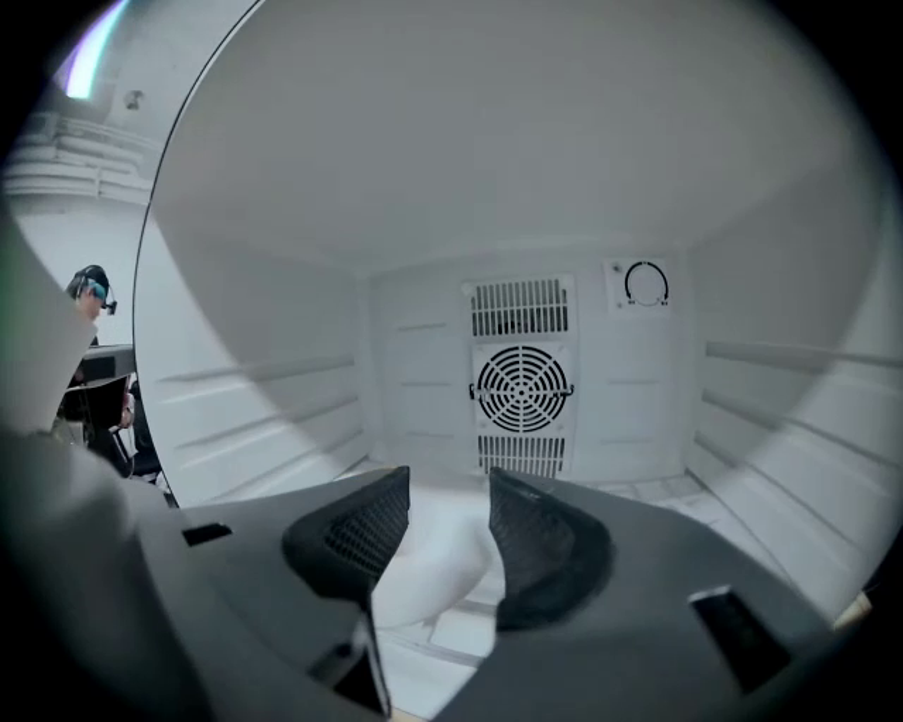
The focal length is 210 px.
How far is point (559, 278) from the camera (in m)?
0.169
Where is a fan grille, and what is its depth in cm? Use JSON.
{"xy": [522, 384], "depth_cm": 18.4}
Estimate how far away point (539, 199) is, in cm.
11.3
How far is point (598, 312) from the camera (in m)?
0.162
